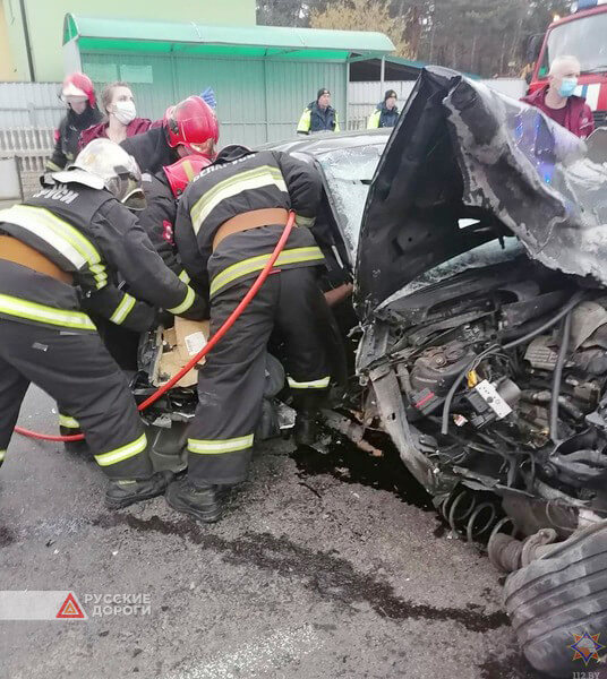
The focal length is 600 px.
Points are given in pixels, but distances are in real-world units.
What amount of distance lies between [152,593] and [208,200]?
1656 mm

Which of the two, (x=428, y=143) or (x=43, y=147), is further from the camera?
(x=43, y=147)

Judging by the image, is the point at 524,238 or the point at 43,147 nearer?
the point at 524,238

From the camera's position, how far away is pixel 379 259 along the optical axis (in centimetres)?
236

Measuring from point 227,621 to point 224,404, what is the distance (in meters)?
0.90

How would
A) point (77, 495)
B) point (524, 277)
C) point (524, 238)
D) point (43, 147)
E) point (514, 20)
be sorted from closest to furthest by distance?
point (524, 238) → point (524, 277) → point (77, 495) → point (43, 147) → point (514, 20)

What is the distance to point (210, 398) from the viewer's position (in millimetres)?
2656

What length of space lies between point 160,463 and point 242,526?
68cm

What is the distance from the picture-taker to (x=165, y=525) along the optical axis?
8.72 ft

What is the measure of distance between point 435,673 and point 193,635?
806 mm

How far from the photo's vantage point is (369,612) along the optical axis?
6.85 ft

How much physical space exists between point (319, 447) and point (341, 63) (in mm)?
13335

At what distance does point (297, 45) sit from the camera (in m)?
12.8

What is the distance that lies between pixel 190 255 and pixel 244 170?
51 centimetres

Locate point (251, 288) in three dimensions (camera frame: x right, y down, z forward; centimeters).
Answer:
(-22, -22, 258)

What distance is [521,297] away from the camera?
2209 millimetres

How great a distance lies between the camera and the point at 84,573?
2363mm

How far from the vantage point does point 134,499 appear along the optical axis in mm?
2799

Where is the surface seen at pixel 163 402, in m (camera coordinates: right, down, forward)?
(-0.70, 0.32, 2.99)

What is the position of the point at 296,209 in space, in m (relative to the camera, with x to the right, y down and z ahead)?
(-0.03, -0.61, 2.80)

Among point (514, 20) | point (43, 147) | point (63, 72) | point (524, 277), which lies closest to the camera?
point (524, 277)

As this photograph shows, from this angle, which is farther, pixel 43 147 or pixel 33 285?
pixel 43 147

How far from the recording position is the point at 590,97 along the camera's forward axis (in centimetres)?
662
